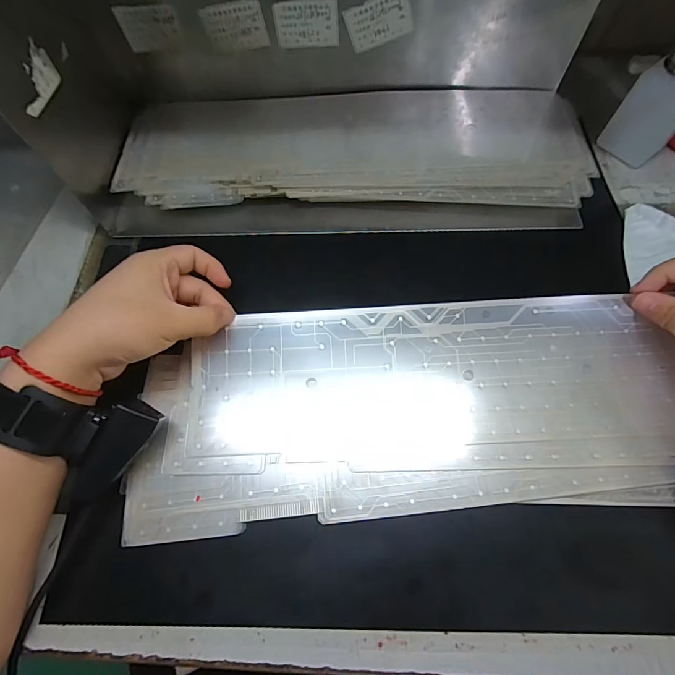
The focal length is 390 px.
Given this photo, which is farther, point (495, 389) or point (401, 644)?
point (495, 389)

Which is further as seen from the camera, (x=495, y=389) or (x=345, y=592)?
(x=495, y=389)

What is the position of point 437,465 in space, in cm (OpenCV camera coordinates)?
(7.3, 9.4, 28.6)

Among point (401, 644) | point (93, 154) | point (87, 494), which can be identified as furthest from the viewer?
point (93, 154)

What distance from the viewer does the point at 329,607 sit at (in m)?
0.26

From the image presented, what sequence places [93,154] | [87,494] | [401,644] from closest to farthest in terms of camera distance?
[401,644], [87,494], [93,154]

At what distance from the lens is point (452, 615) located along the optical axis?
24.8 cm

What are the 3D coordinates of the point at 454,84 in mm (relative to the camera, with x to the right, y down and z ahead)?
(125, -272, 418)

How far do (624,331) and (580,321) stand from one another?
3.7 cm

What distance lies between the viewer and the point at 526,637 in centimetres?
24.7

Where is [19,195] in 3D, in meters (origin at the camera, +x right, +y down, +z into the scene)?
(-0.348, -0.155, 0.424)

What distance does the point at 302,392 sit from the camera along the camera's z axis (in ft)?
1.01

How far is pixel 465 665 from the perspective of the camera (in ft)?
0.80

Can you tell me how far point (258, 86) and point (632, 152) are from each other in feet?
1.33

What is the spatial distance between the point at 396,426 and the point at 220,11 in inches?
16.21

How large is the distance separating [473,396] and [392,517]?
0.357 feet

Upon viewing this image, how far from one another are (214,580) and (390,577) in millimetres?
121

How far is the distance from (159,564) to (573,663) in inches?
10.89

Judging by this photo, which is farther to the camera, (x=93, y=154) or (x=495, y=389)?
(x=93, y=154)

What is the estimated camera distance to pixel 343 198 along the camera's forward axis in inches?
15.02

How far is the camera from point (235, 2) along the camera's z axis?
35.8cm

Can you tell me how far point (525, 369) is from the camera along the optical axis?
309 mm

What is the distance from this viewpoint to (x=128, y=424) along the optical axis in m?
0.27
